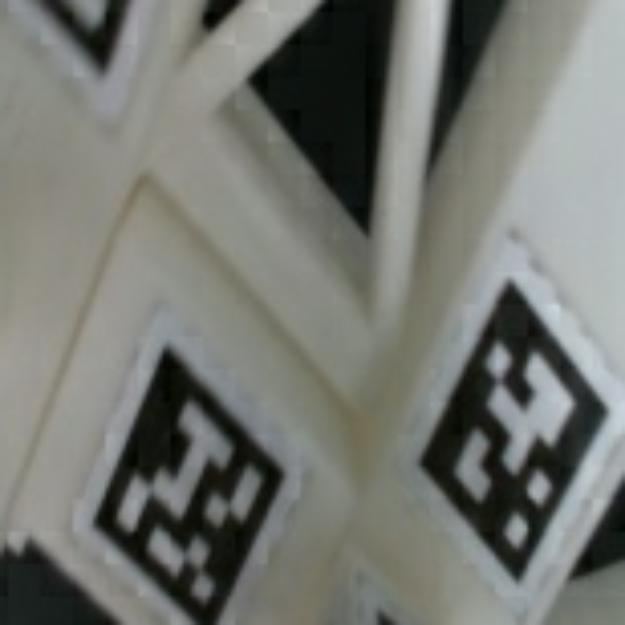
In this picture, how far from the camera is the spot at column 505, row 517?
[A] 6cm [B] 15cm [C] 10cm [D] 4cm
C
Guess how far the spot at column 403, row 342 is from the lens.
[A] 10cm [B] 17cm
A
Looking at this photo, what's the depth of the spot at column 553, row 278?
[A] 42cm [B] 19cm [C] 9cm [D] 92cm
C
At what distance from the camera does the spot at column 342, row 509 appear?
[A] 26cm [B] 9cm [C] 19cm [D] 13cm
B
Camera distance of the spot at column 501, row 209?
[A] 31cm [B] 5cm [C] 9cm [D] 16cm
C
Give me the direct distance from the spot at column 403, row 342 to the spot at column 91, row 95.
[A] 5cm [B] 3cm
A
